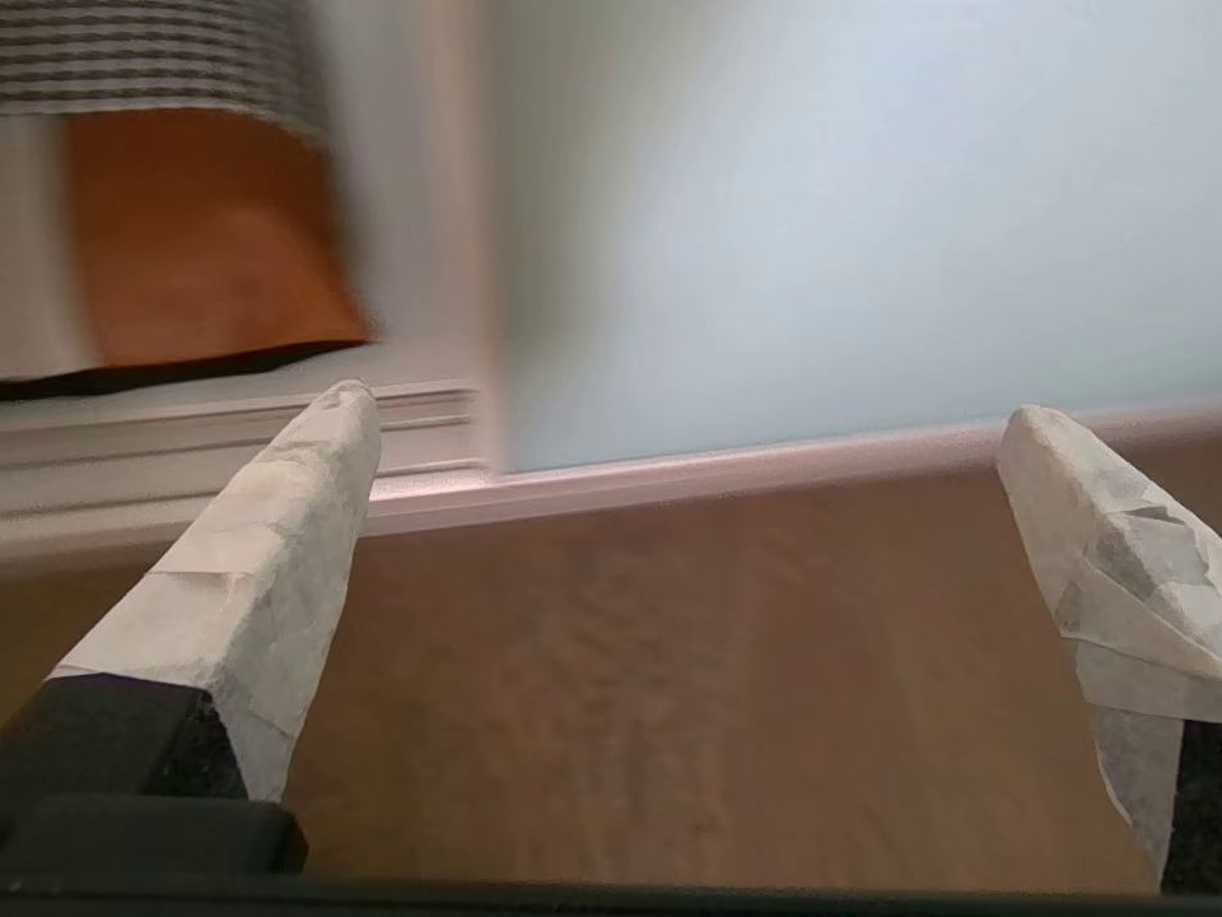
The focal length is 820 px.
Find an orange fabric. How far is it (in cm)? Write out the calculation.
Pixel: (197, 189)
Opposite edges: (201, 111), (227, 354)
Span in the image = √((227 - 201)² + (354 - 111)²) = 244 px
True span ≈ 18.3 cm
Distance from the camera = focal length · true span / span in the image = 820 · 18.3 / 244 = 61.5 cm
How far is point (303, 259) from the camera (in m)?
0.60
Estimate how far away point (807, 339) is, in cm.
50.0
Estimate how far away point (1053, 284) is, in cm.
48.7
